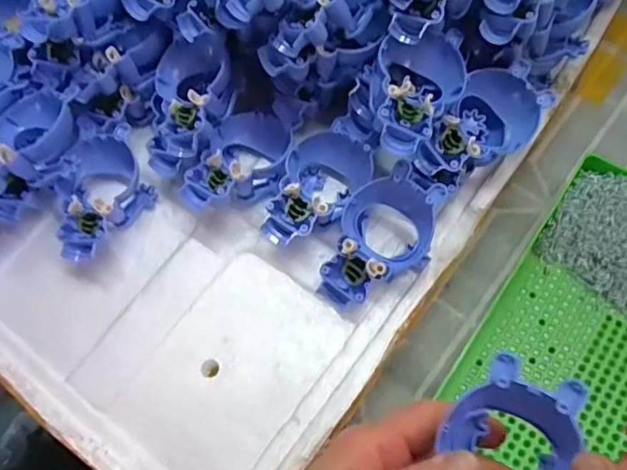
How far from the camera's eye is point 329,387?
1.144 feet

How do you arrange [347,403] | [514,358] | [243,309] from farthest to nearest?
[243,309], [347,403], [514,358]

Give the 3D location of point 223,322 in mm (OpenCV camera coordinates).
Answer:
(-61, 60, 376)

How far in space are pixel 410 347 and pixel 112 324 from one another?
0.685 feet

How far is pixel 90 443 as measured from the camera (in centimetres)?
34.9

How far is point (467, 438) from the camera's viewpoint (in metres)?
0.267

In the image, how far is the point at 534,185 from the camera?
1.436 ft

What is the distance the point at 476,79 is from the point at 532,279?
14.8 cm

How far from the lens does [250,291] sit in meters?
0.384

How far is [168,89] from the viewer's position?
16.43 inches

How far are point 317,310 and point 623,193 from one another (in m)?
0.232

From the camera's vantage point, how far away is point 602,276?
382mm

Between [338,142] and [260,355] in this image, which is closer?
[260,355]

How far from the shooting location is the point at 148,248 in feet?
1.330

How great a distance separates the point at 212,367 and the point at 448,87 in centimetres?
24.8

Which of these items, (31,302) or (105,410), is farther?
(31,302)

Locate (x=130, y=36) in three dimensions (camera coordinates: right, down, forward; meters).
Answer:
(-0.141, -0.153, 0.425)

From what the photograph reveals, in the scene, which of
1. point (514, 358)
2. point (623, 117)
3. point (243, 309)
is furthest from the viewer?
point (623, 117)

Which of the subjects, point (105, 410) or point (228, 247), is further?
point (228, 247)

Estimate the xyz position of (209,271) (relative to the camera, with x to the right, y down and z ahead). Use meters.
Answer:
(-0.074, 0.026, 0.391)

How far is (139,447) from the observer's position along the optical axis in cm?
34.8

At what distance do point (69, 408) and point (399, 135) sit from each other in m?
0.277

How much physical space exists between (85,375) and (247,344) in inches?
4.36
